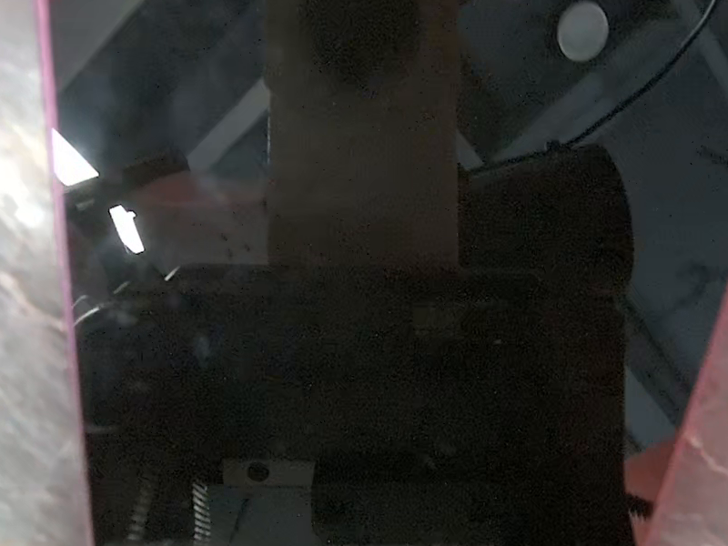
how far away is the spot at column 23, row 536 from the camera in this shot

8.5 cm

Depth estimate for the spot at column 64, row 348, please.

7.6 cm

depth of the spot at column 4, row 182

6.9 cm

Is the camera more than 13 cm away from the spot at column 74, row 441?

no

